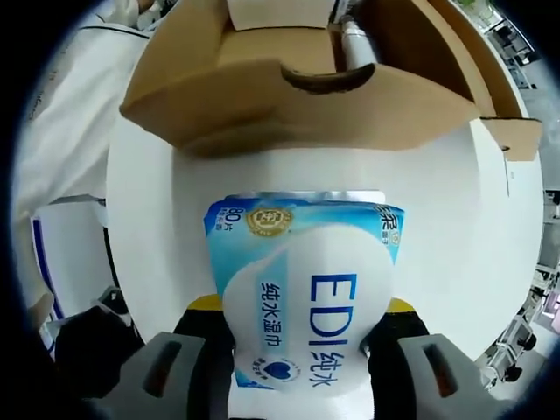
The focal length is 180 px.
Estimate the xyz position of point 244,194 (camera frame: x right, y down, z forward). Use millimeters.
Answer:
(-34, -13, 122)

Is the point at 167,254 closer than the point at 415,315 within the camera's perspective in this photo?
No

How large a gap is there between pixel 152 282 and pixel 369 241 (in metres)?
0.190

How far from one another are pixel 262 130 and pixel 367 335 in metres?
0.111

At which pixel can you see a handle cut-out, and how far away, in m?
(319, 79), 0.050 m

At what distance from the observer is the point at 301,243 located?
0.064m

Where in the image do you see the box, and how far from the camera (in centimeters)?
(288, 96), 5.7 centimeters

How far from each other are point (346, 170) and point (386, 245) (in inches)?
3.13

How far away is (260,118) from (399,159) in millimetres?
118

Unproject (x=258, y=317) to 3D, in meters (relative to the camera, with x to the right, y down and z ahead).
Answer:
(-0.015, 0.041, 0.064)

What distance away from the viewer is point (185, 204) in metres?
0.128

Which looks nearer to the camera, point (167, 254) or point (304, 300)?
point (304, 300)

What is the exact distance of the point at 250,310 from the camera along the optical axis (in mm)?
65

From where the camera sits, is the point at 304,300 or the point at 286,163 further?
the point at 286,163

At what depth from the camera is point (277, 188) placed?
0.129 metres

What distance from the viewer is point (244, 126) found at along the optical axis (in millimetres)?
81

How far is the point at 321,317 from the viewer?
0.061 m

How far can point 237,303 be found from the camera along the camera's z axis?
0.066m

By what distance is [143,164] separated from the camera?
0.124m

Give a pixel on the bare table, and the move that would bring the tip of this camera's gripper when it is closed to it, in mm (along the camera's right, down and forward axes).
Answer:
(175, 219), offset (-110, -51, 1)
